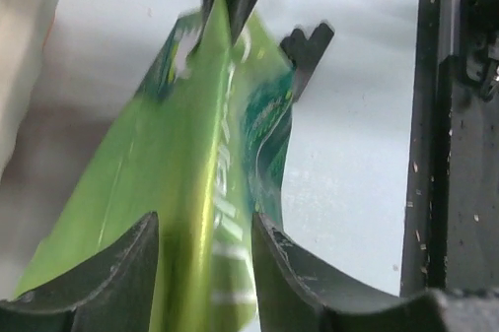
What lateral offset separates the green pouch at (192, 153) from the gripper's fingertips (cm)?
Left 0.5 centimeters
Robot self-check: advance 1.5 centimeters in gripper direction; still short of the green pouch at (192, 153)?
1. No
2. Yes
2. Yes
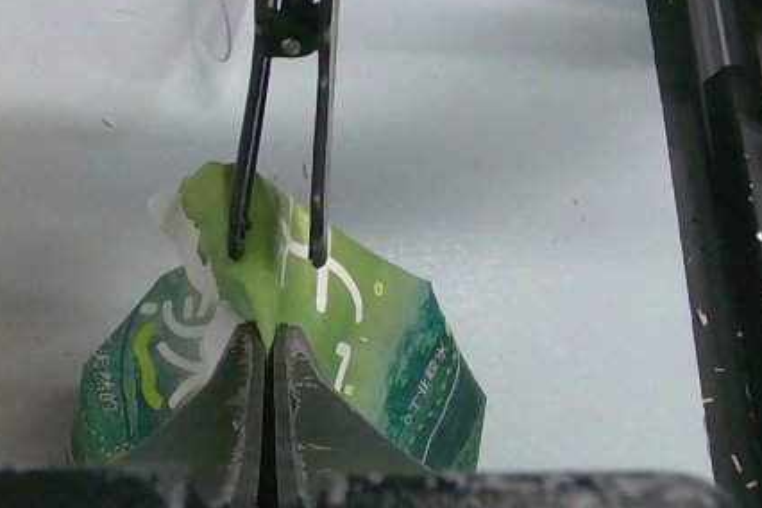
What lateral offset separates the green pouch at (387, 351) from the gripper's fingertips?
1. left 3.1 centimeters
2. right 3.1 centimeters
2. right 3.1 centimeters
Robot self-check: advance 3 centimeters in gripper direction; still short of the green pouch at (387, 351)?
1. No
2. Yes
1. No
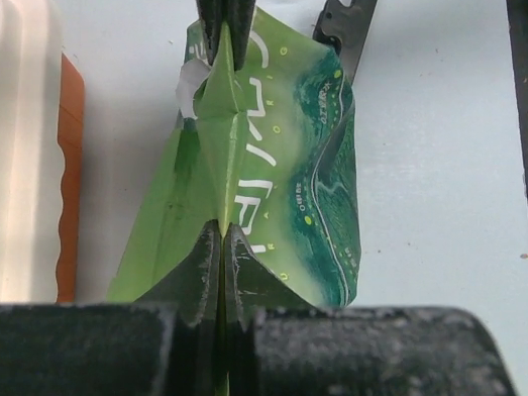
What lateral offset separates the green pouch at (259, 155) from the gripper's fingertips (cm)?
Right 1.6 centimeters
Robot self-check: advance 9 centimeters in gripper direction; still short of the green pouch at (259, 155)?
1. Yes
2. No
2. No
